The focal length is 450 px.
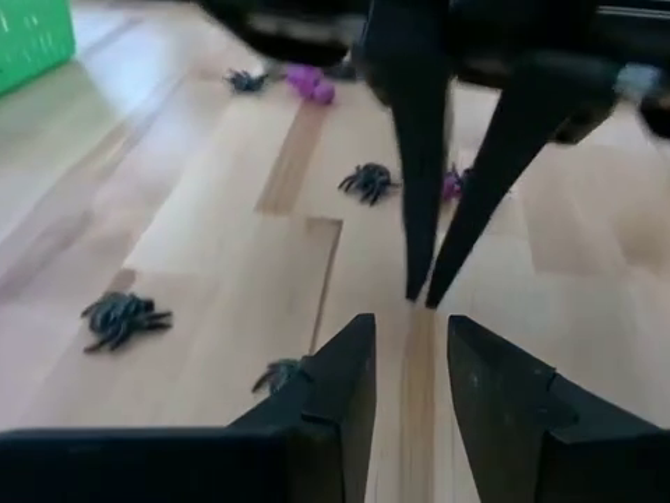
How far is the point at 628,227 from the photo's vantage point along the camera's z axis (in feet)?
0.686

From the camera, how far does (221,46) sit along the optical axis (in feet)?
1.169

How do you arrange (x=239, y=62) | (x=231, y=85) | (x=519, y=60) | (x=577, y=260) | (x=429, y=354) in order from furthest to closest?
1. (x=239, y=62)
2. (x=231, y=85)
3. (x=577, y=260)
4. (x=429, y=354)
5. (x=519, y=60)

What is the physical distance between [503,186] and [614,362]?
0.281 ft

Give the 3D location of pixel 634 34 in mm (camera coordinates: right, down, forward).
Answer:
(79, -58, 113)

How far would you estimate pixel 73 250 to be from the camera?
201mm

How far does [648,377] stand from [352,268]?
11.8cm

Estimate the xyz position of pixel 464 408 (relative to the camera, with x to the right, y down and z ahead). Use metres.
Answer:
(0.026, 0.032, 0.090)

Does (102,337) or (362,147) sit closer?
(102,337)

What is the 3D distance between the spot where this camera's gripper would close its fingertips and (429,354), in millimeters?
59

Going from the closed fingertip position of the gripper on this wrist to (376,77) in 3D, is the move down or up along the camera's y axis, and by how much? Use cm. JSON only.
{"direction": "up", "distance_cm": 7.1}

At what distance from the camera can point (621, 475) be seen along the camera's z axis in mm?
42

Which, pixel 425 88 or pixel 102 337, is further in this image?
pixel 102 337

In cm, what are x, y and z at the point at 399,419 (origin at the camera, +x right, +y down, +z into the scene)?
(2.1, 5.5, 14.5)

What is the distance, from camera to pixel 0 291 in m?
0.186

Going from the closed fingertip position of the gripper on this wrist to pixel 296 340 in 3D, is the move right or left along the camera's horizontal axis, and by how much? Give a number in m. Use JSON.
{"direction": "left", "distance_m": 0.033}

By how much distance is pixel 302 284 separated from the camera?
186mm

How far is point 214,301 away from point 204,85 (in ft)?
0.613

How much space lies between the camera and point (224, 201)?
22.4 cm

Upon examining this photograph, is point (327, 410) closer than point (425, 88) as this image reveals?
Yes

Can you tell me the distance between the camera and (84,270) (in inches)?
7.60

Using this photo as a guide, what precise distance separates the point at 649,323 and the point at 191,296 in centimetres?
18.2

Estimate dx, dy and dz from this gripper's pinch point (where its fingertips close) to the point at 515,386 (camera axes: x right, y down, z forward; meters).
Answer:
(0.009, 0.001, -0.040)

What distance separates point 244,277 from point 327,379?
12.3cm

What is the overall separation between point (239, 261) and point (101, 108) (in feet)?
0.545

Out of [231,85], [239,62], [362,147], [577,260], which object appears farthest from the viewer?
[239,62]

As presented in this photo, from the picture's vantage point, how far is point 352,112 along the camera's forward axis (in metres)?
0.286
